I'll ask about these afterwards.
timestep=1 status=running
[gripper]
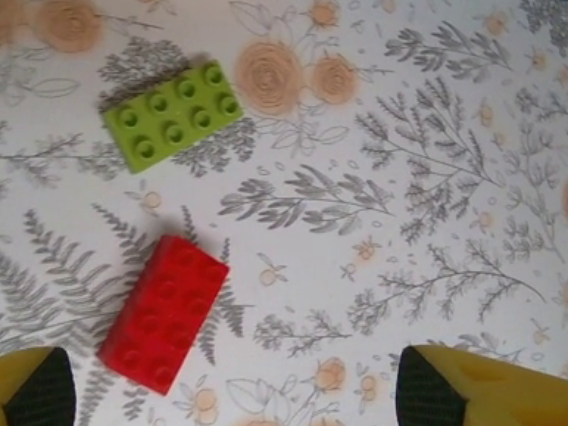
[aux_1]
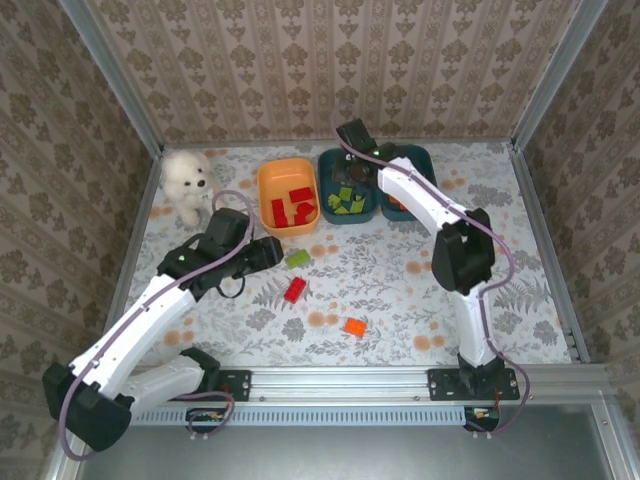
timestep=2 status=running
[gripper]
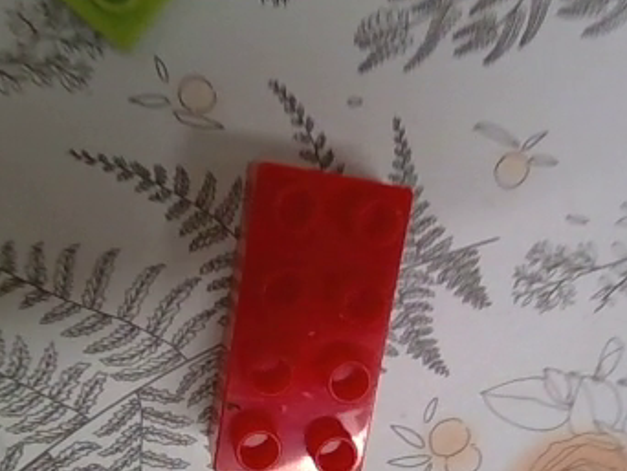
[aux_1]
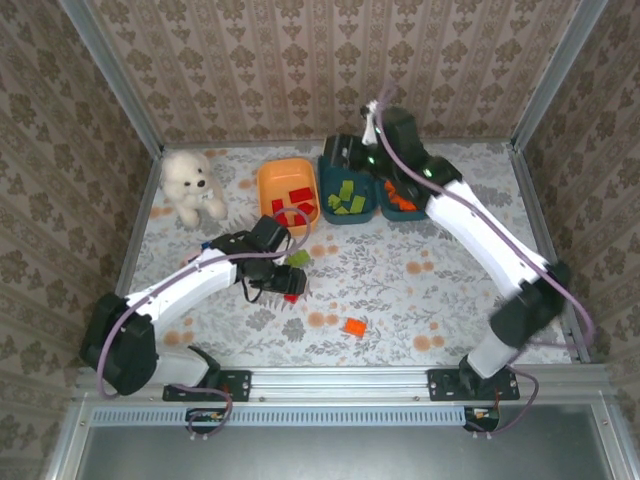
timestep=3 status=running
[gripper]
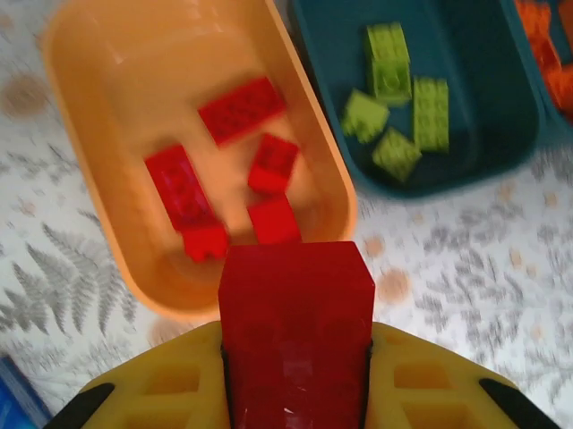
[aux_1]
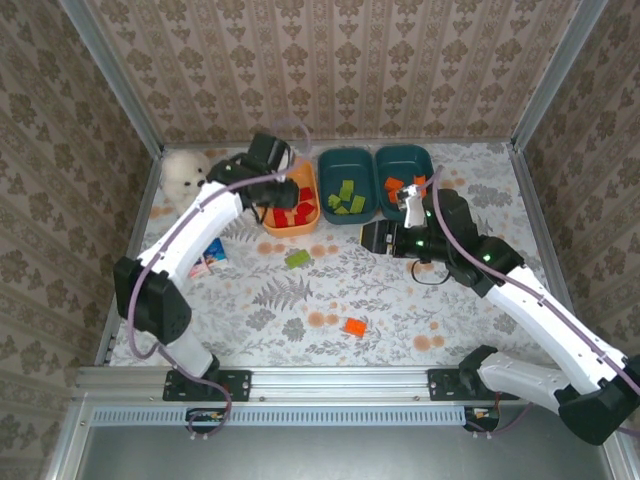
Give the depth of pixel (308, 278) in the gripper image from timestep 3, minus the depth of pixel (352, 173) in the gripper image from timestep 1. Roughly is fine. -26 cm
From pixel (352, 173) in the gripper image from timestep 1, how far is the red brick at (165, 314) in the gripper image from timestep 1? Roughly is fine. 14 cm
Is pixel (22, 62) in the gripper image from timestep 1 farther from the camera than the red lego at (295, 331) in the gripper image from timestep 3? yep
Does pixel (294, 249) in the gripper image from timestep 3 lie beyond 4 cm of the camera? yep
